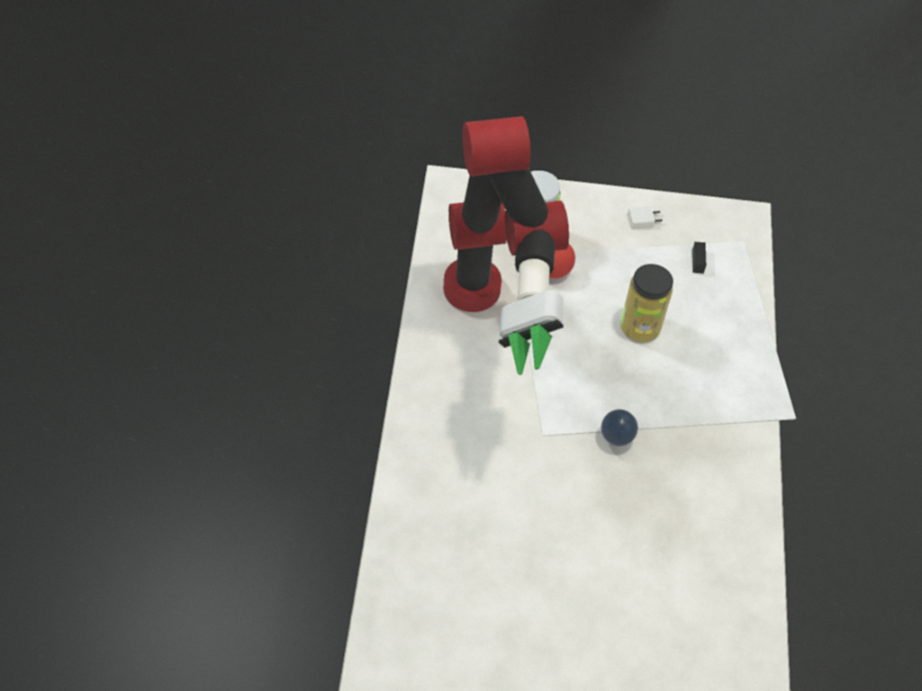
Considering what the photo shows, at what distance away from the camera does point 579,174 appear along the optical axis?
314.1 cm

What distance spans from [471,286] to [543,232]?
27.6 cm

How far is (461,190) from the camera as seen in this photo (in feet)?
7.327

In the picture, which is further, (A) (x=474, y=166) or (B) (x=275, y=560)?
(B) (x=275, y=560)

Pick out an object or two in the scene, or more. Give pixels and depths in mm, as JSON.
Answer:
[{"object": "jar", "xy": [646, 302], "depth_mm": 1968}, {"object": "ball", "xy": [619, 427], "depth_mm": 1905}]

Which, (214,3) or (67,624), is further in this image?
(214,3)

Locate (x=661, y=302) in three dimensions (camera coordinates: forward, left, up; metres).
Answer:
(1.969, -0.311, 0.066)

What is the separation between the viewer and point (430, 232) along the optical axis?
2.176m

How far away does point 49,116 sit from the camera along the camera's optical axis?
10.420ft

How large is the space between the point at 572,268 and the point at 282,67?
149.8cm

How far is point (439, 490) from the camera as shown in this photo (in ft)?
6.212

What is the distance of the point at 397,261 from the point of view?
2962mm

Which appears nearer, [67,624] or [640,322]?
[640,322]

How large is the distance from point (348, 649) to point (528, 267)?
0.585 meters

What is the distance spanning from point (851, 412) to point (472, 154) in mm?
1429

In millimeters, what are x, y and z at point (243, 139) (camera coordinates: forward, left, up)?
(3161, 542, 515)

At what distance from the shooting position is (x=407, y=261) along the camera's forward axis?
116.68 inches

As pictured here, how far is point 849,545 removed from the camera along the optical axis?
2.594m
